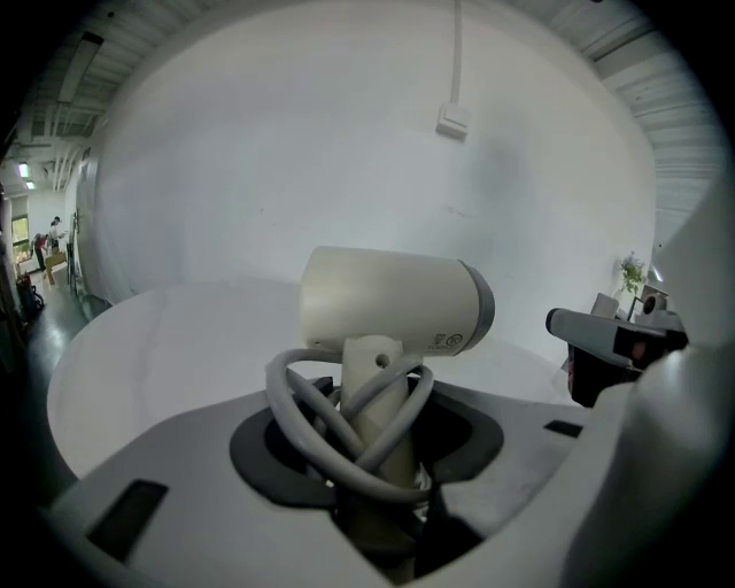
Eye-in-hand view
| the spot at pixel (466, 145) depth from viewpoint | 37.0 cm |
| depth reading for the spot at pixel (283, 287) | 49.6 cm |
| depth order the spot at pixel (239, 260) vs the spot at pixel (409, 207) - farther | the spot at pixel (239, 260) |
